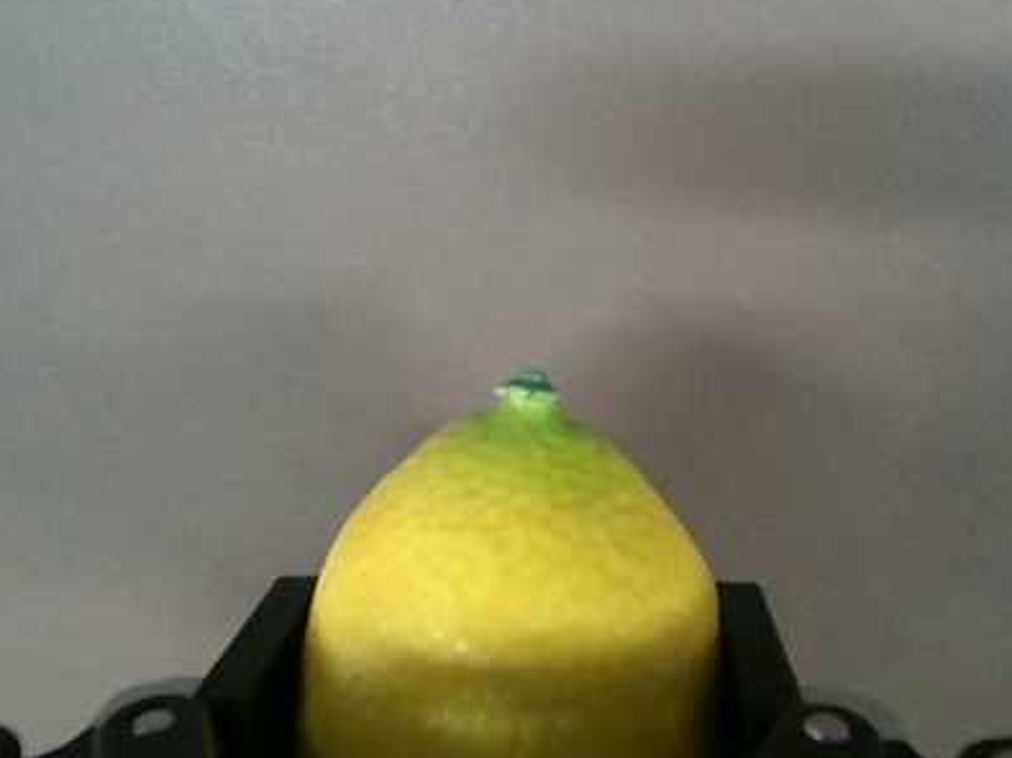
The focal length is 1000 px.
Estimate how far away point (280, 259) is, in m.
0.222
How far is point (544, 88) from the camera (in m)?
0.211
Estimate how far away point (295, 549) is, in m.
0.237
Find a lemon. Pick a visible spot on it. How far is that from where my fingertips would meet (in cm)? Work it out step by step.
Where the fingertips would meet: pixel (517, 655), depth: about 16.4 cm
Lemon: pixel (511, 641), depth: about 12.0 cm
Forward = object depth - fingertip depth = 12.0 - 16.4 = -4.4 cm
Right of the fingertips: about 0.2 cm
Down from the fingertips: about -1.8 cm
Straight-line distance = sqrt(forward^2 + right^2 + down^2) = sqrt((-4.4)^2 + 0.2^2 + (-1.8)^2) = 4.8 cm
